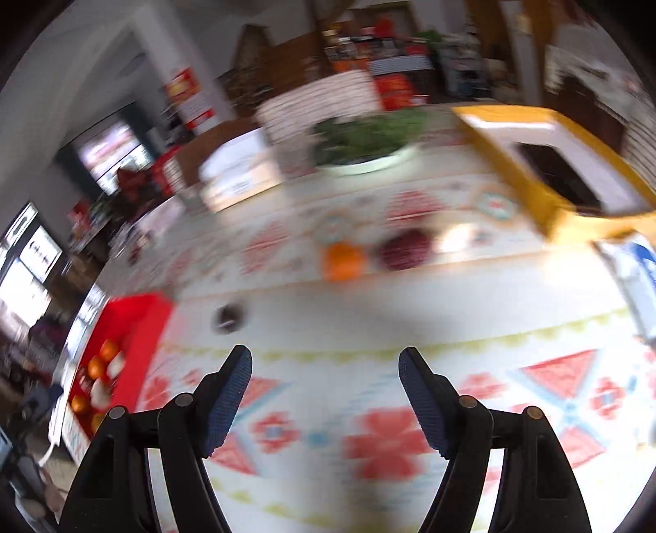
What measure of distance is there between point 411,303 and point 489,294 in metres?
0.06

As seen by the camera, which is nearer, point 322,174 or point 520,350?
point 520,350

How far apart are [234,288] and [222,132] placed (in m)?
0.81

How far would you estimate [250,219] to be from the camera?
1.205 feet

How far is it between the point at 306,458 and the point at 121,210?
3952 millimetres

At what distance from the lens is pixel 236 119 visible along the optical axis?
0.76 meters

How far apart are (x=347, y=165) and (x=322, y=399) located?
290mm

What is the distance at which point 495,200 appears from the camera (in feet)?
0.70

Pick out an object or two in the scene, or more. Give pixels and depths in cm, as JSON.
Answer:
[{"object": "tissue box", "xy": [238, 176], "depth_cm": 38.7}, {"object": "yellow box", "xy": [529, 185], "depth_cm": 16.0}, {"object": "dark round fruit", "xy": [228, 317], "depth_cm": 22.0}, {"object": "dark red date", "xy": [405, 247], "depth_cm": 21.3}]

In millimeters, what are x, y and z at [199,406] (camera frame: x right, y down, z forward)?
(-42, 41, 69)

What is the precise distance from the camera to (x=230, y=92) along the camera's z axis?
7.697ft

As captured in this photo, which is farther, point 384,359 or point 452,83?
point 452,83

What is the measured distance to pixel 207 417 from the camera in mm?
66

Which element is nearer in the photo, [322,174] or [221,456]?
[221,456]

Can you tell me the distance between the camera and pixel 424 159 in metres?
0.30

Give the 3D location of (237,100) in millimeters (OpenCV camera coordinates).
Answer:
(-1122, -2367, 2486)

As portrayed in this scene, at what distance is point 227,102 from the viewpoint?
215.2cm

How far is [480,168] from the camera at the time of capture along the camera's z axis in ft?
0.83
